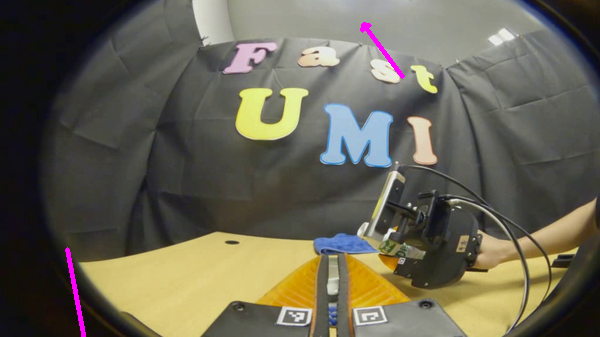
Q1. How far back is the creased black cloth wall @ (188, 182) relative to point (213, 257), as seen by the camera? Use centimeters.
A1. 36.0

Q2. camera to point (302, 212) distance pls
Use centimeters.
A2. 81.4

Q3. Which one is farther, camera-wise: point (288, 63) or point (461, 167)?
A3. point (288, 63)

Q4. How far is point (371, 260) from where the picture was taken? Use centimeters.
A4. 49.2

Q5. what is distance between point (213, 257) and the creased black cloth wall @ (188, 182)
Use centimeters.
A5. 51.8

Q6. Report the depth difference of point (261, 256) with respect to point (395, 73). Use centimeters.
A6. -37.2

